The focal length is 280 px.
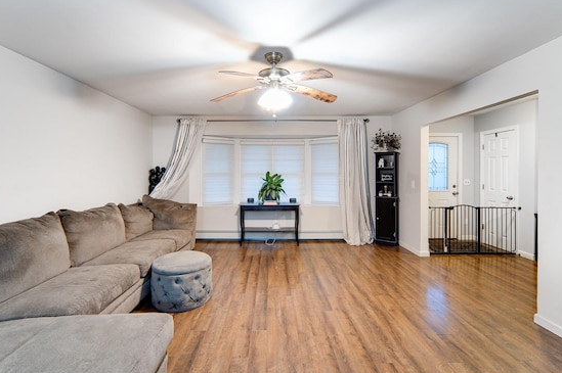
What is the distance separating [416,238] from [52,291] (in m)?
4.77

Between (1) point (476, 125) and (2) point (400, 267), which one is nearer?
(2) point (400, 267)

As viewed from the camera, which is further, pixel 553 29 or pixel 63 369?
pixel 553 29

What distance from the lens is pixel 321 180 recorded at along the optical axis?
5.80m

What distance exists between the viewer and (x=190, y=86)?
344 cm

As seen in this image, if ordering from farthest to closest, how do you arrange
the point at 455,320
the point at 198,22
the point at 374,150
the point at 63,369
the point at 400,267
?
the point at 374,150, the point at 400,267, the point at 455,320, the point at 198,22, the point at 63,369

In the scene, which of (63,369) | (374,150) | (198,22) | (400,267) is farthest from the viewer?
(374,150)

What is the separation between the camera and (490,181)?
5.30 metres

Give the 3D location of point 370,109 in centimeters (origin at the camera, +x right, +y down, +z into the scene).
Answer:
(157, -137, 488)

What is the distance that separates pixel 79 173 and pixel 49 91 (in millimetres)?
975

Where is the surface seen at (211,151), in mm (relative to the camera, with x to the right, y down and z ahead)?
(-1427, -719, 5533)

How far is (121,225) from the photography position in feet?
11.3

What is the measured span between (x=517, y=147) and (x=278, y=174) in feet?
13.6

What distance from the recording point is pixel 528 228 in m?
4.59

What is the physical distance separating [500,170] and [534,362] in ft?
13.1

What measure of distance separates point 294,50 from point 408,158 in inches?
132

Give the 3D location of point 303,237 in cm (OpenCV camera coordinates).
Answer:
(44, 102, 565)

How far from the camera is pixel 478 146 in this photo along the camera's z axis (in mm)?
5552

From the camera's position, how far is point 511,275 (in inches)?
149

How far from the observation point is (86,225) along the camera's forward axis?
2829mm

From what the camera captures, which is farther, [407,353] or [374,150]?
[374,150]

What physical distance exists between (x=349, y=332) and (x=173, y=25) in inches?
112

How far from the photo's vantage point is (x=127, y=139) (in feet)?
14.3
